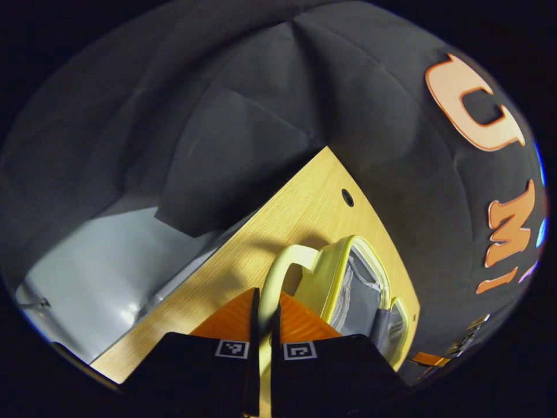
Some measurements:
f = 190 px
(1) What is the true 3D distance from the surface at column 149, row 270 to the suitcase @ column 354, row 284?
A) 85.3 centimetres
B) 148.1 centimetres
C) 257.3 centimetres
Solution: A
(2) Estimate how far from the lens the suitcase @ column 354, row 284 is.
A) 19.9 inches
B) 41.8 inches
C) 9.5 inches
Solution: C
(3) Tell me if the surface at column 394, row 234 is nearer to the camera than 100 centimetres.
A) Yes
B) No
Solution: A
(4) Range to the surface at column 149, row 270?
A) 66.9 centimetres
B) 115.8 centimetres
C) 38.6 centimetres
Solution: A
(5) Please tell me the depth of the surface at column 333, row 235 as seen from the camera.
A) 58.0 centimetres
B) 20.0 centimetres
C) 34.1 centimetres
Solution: C
